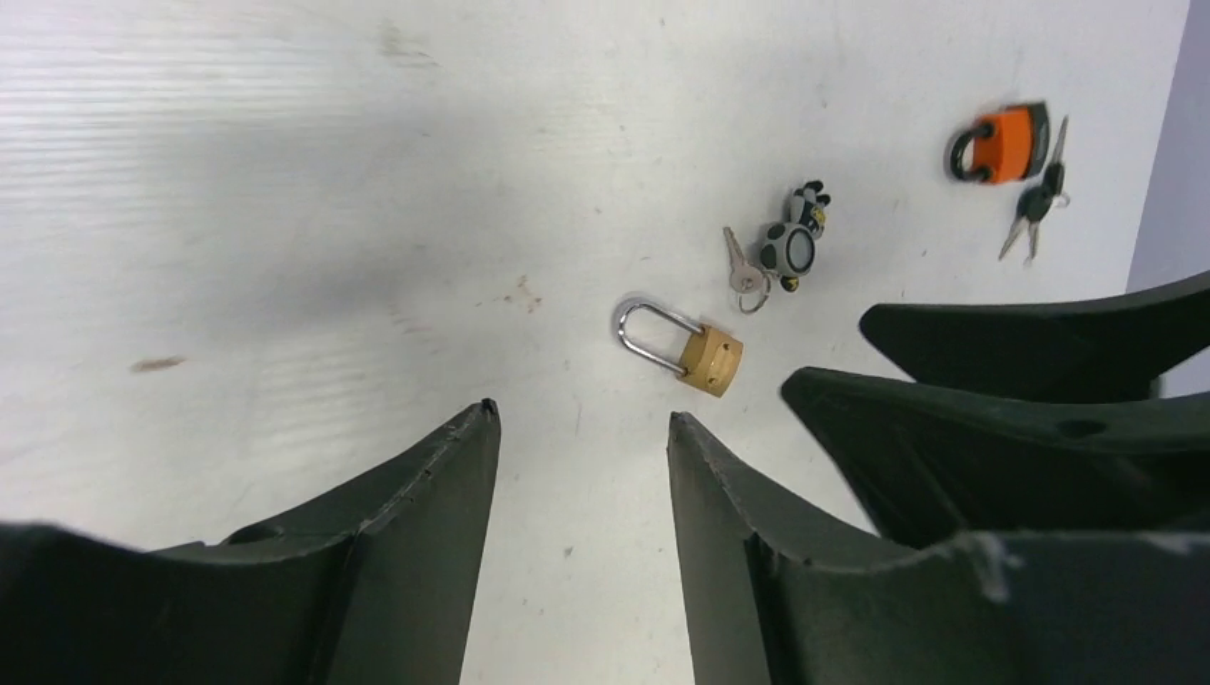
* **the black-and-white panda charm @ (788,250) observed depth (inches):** 11.6
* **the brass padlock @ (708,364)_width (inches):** 1.0
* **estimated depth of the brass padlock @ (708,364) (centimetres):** 29.9
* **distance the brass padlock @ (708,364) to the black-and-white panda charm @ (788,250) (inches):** 2.6
